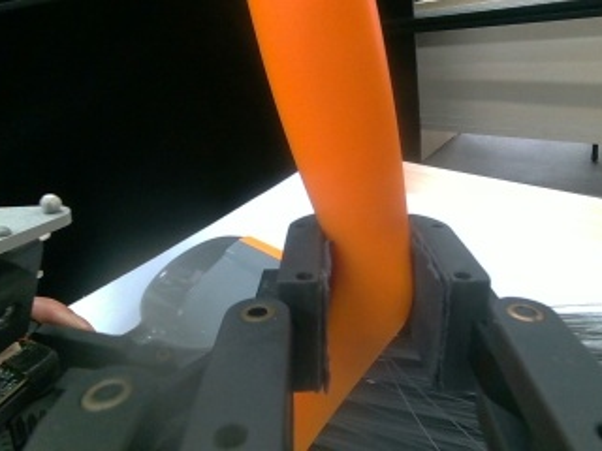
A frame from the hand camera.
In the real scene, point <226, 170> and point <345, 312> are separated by 894 millimeters, point to point.
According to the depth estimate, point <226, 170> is 956 millimeters from the camera.
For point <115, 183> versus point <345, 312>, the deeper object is point <115, 183>.
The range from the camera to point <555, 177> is 1521 millimeters.
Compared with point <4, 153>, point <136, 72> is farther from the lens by 111 millimeters.
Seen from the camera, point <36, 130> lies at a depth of 704 millimeters.
